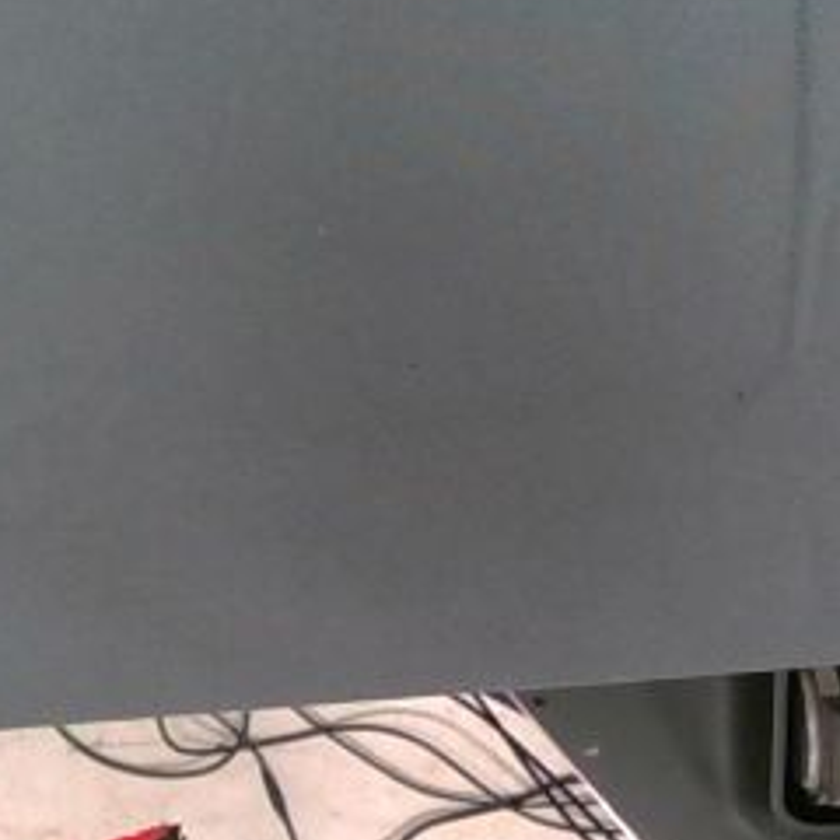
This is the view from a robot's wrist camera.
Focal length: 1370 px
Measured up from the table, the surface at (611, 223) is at 0.0 centimeters.
